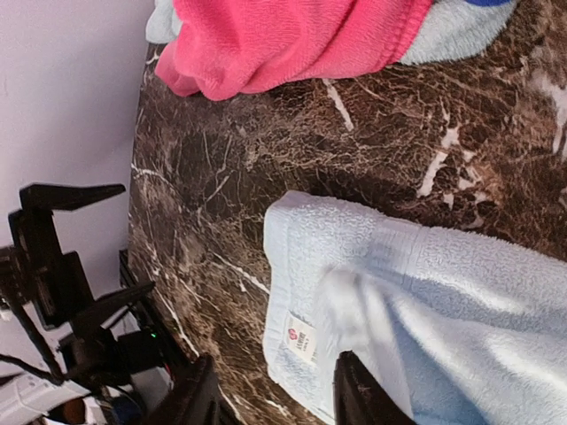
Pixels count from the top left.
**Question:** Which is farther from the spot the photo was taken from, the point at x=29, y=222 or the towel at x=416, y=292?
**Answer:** The point at x=29, y=222

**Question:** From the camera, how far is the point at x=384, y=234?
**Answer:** 0.133 metres

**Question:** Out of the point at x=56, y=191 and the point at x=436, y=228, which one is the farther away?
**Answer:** The point at x=56, y=191

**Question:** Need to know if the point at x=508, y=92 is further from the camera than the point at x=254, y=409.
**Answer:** No

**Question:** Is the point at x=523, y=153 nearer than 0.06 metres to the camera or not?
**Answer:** No

